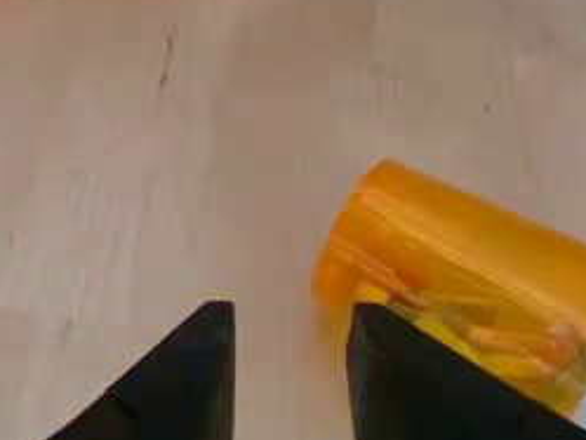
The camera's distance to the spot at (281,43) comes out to 240 millimeters.
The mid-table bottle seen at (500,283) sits 159 millimeters from the camera.
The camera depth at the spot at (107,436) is 66 millimeters.
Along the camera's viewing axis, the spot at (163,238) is 191 millimeters out.
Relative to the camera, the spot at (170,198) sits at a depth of 199 millimeters.
